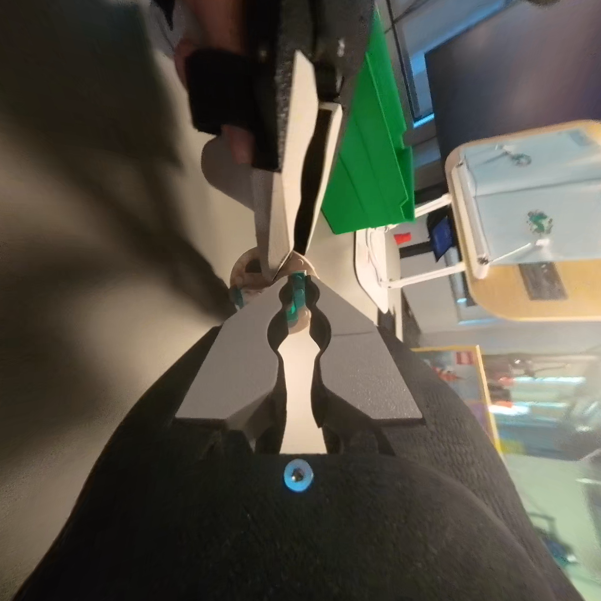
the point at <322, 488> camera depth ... 4.8 centimeters
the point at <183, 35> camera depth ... 12.3 centimeters
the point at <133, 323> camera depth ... 12.3 centimeters
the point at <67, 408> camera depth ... 9.9 centimeters
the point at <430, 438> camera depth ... 6.0 centimeters
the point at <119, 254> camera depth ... 12.3 centimeters
